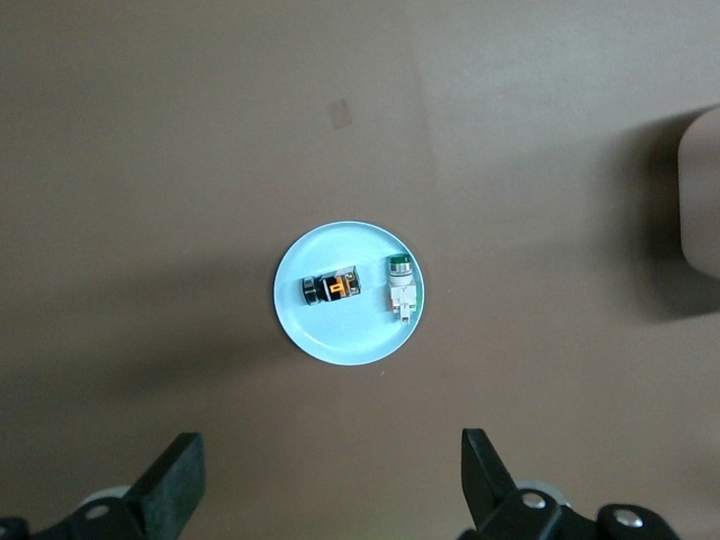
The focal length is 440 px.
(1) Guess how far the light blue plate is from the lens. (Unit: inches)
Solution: 22.2 in
